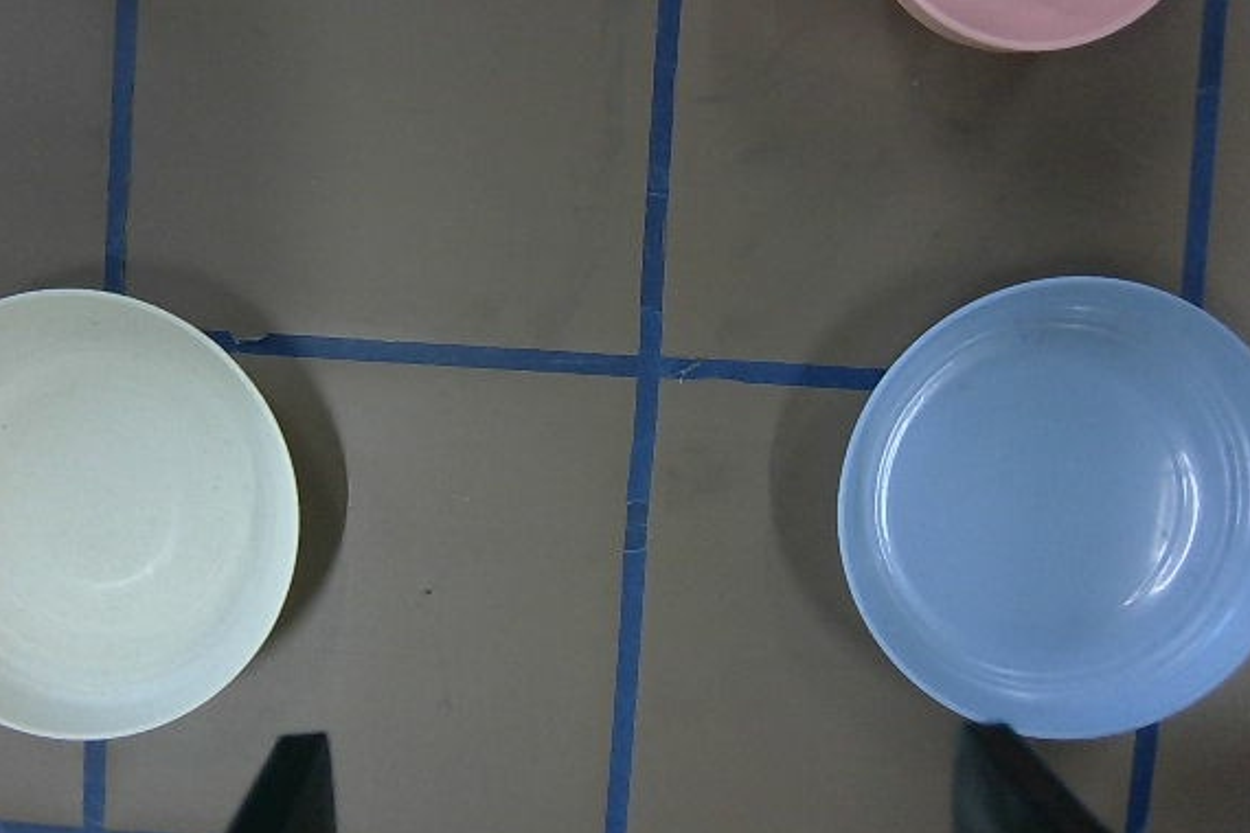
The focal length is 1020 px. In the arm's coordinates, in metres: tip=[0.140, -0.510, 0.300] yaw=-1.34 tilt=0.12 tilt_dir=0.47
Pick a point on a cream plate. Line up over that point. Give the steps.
Cream plate: pixel (77, 509)
Where the gripper would land: (610, 514)
Offset right in the image ~ -0.245 m
Offset up in the image ~ 0.007 m
Image right, in the arm's axes = (cos(yaw), sin(yaw)) = (cos(-1.34), sin(-1.34)) = (0.229, -0.973)
Image up, in the arm's axes = (-sin(yaw), cos(yaw)) = (0.973, 0.229)
Move = offset right * image right + offset up * image up = -0.245 * (0.229, -0.973) + 0.007 * (0.973, 0.229) = (-0.049, 0.240) m
New position = tip + move = (0.140, -0.510) + (-0.049, 0.240) = (0.091, -0.270) m
Distance to move = sqrt((-0.049)**2 + 0.240**2) = 0.245 m
Lined up before the move (within 0.02 m)? 0.245 >= 0.02, so no
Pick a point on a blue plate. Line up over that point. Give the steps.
Blue plate: pixel (1049, 505)
Where the gripper would land: (610, 514)
Offset right in the image ~ 0.196 m
Offset up in the image ~ 0.001 m
Image right, in the arm's axes = (cos(yaw), sin(yaw)) = (cos(-1.34), sin(-1.34)) = (0.229, -0.973)
Image up, in the arm's axes = (-sin(yaw), cos(yaw)) = (0.973, 0.229)
Move = offset right * image right + offset up * image up = 0.196 * (0.229, -0.973) + 0.001 * (0.973, 0.229) = (0.046, -0.190) m
New position = tip + move = (0.140, -0.510) + (0.046, -0.190) = (0.186, -0.700) m
Distance to move = sqrt(0.046**2 + (-0.190)**2) = 0.195 m
Lined up before the move (within 0.02 m)? 0.195 >= 0.02, so no
